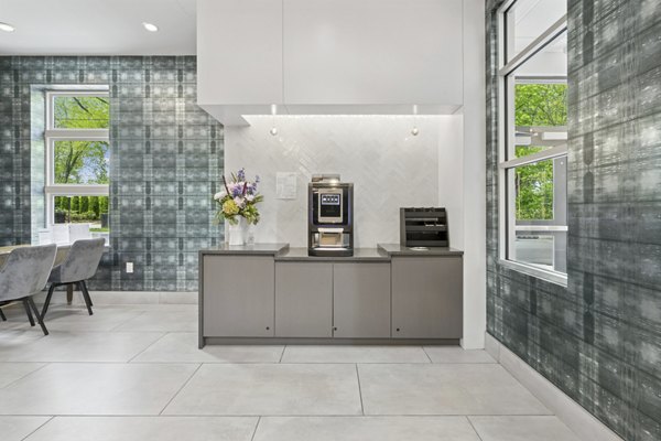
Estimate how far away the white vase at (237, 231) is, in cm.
381.4
